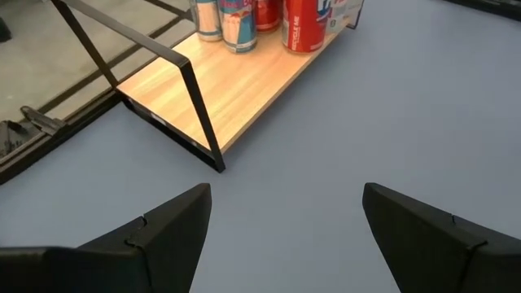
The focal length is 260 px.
the red strawberry can at pixel column 306, row 12 lateral offset relative to the gripper: 1.9 inches right.
the blue can at pixel column 238, row 12 lateral offset relative to the gripper: 1.8 inches left.
the shelf board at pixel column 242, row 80 lateral offset relative to the gripper: 1.5 inches left.
forward end effector travel left to the shelf board: 11.1 inches.
